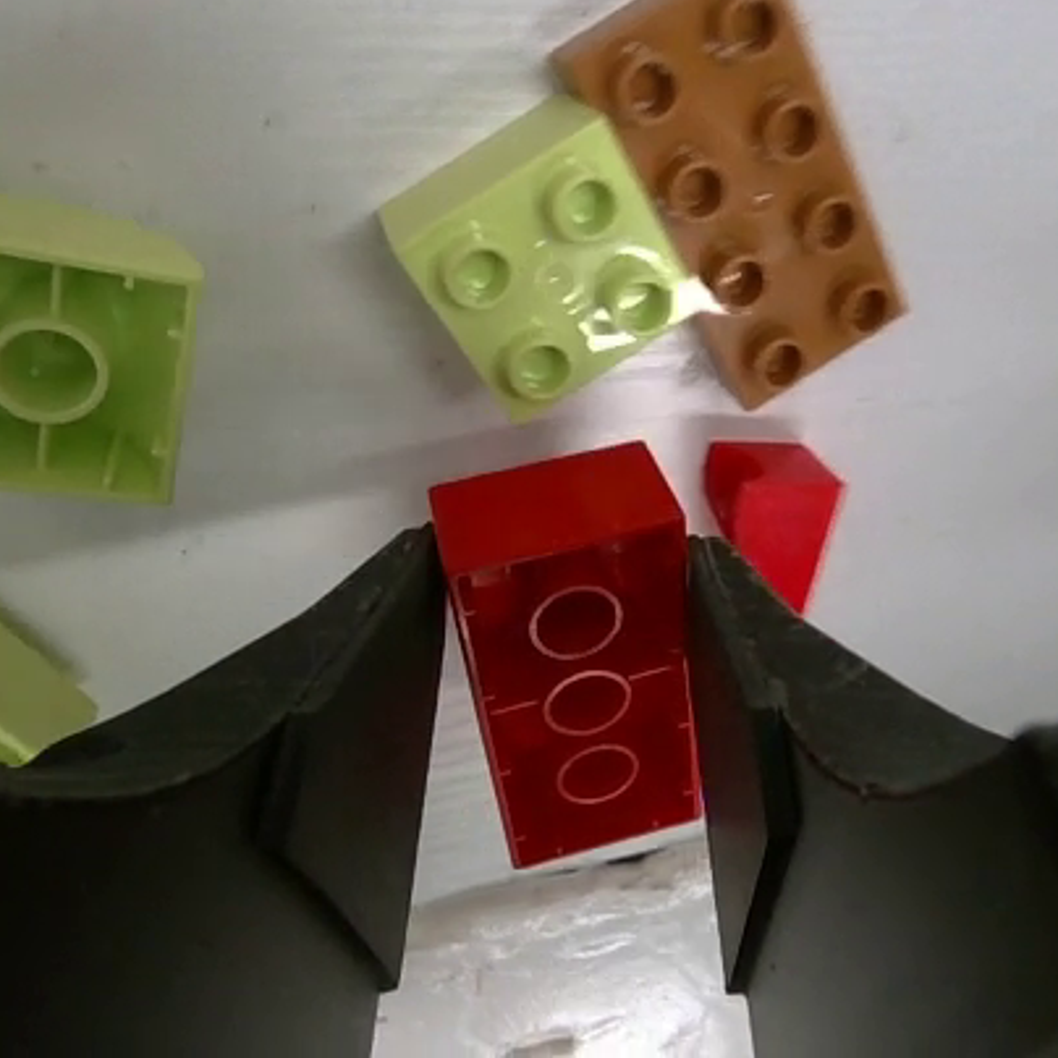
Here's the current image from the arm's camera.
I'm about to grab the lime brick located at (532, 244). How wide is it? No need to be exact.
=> A gripper closing on the lime brick located at (532, 244) needs an opening of about 3 cm.
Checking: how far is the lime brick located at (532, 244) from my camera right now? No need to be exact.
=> Along the camera's viewing axis, the lime brick located at (532, 244) is 13 cm out.
